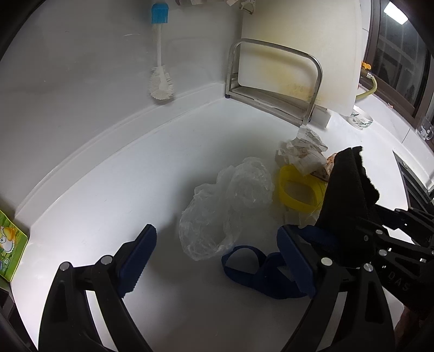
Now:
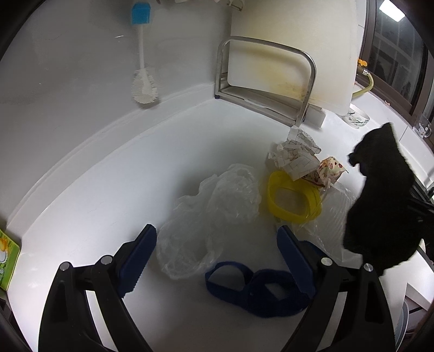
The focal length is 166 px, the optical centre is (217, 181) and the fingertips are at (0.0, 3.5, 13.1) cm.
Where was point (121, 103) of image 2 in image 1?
[136, 98]
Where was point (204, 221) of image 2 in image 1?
[222, 206]
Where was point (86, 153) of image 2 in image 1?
[101, 145]
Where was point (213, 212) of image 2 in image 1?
[231, 197]
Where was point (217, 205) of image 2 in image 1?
[235, 191]
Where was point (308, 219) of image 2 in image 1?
[315, 208]
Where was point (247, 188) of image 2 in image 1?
[262, 177]
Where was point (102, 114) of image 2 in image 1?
[119, 108]
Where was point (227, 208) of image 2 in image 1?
[245, 194]
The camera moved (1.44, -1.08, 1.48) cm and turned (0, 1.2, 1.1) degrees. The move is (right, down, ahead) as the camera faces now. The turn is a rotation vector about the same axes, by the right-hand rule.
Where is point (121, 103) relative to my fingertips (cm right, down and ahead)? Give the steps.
Same point in image 1: (136, 98)
Lens distortion: too large to triangulate
Estimated depth: about 21.0 cm
Right of the camera: about -15.2 cm
Down from the camera: about -12.4 cm
Offset = (right, down, depth) - fingertips = (-15.2, -12.4, 21.0) - (0.0, 3.5, 13.1) = (-15.2, -15.9, 7.9) cm
Between the fingers? no
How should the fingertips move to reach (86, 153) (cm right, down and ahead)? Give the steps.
Same point in image 1: (101, 145)
Lens distortion: too large to triangulate
Estimated depth: about 19.6 cm
Right of the camera: about -20.2 cm
Down from the camera: about -4.4 cm
Offset = (right, down, depth) - fingertips = (-20.2, -4.4, 19.6) - (0.0, 3.5, 13.1) = (-20.2, -7.9, 6.5) cm
Between the fingers? no
